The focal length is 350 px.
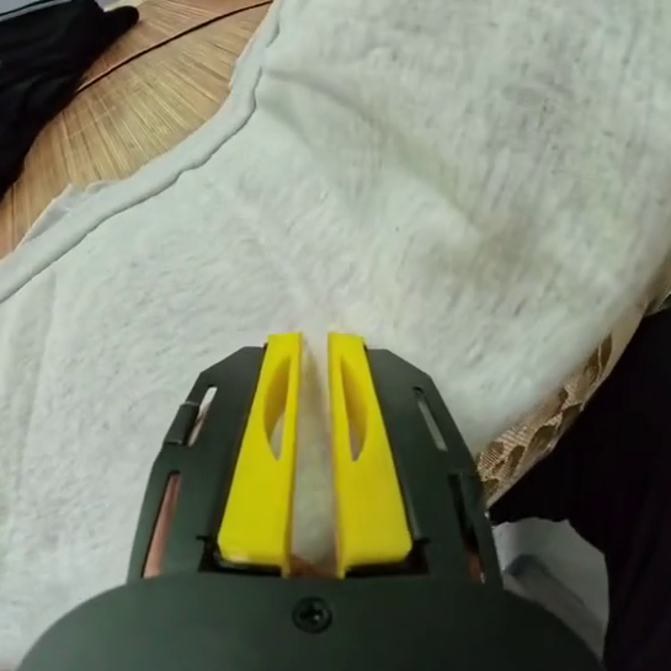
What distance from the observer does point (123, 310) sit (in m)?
0.26

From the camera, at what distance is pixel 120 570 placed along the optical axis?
0.600 feet

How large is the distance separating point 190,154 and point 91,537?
0.40 meters

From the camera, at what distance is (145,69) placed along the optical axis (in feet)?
1.76

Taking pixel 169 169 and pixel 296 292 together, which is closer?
pixel 296 292

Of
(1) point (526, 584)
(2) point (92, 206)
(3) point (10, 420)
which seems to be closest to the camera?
(3) point (10, 420)

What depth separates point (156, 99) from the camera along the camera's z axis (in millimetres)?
475

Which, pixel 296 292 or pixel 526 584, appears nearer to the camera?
pixel 296 292

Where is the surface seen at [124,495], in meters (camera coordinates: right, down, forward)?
(-0.149, 0.114, 0.204)

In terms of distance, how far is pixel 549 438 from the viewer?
28.2cm

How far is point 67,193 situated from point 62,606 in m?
0.47

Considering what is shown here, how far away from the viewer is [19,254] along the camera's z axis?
0.32 metres

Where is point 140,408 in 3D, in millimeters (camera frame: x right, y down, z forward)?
(-142, 53, 227)

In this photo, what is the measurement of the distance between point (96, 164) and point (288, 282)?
43.0cm

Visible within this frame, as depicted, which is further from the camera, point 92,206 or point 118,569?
point 92,206

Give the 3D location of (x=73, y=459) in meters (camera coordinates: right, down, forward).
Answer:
(-0.207, 0.099, 0.217)

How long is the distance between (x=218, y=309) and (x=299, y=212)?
10.3cm

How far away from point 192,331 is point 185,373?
3.3 cm

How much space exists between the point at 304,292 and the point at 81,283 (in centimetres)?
23.1

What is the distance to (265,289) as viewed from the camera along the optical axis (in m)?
0.26

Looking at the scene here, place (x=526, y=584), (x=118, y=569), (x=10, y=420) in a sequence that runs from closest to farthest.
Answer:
(x=118, y=569), (x=10, y=420), (x=526, y=584)

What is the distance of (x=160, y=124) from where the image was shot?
436 mm

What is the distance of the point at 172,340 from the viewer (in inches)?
9.69
